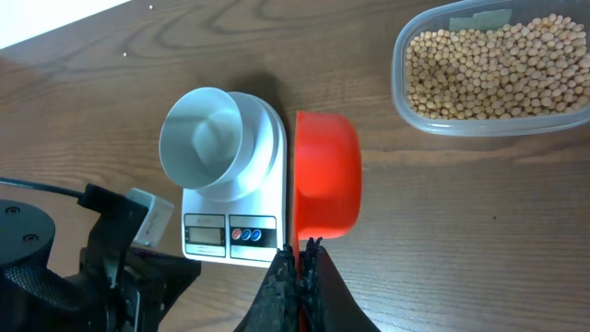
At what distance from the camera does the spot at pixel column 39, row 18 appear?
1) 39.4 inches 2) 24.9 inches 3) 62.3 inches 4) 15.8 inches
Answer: 2
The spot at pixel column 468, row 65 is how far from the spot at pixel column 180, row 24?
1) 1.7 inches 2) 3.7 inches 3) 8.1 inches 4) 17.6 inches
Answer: 4
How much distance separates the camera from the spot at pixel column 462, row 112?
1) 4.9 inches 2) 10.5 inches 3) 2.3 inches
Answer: 2
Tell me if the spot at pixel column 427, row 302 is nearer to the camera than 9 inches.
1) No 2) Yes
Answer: 1
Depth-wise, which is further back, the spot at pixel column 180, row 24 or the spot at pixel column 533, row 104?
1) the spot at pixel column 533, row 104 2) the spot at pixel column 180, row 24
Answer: 2
